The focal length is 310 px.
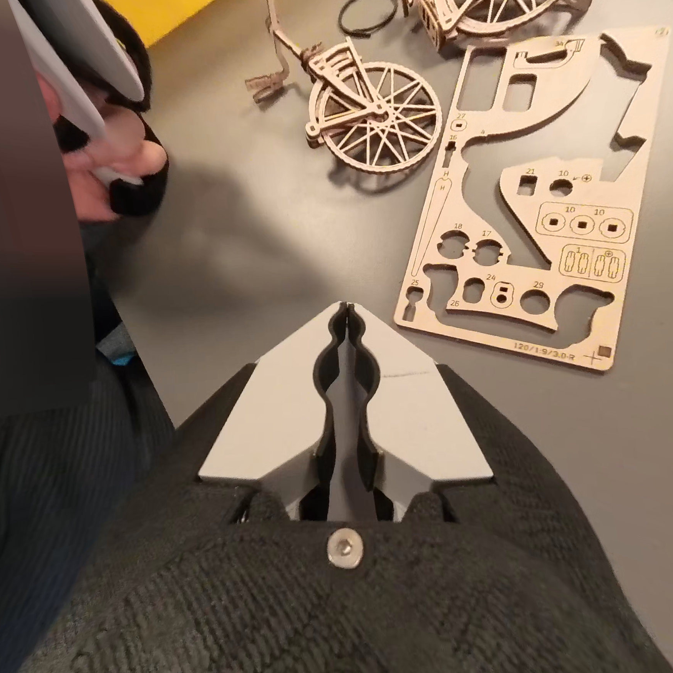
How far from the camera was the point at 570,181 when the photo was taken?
13.7 centimetres

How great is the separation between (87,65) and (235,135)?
0.271 feet

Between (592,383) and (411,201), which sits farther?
(411,201)

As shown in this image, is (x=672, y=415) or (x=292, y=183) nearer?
(x=672, y=415)

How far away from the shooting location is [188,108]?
22.9 centimetres

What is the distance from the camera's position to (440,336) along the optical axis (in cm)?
14.5

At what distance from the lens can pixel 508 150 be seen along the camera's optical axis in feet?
0.498

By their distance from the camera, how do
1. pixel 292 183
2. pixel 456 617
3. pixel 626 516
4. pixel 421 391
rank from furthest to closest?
pixel 292 183 > pixel 626 516 > pixel 421 391 > pixel 456 617

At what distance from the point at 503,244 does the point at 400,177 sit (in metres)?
0.067

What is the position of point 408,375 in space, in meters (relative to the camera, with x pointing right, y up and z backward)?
(0.022, -0.011, -0.091)

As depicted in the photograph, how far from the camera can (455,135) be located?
0.158 metres

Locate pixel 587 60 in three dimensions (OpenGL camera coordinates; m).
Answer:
(0.123, 0.136, -0.145)

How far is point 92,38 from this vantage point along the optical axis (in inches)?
5.02

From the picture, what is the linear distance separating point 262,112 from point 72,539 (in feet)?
0.897

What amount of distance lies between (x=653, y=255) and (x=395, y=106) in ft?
0.466

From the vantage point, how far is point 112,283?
21.7 centimetres

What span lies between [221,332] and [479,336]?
139 mm

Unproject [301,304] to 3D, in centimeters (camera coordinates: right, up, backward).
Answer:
(-1.8, 1.8, -17.1)

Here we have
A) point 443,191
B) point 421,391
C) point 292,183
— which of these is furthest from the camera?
point 292,183

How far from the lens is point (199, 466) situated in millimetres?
69

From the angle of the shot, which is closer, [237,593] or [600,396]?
[237,593]

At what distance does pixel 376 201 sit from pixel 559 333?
11.1 cm

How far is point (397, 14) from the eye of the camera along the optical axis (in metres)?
0.189
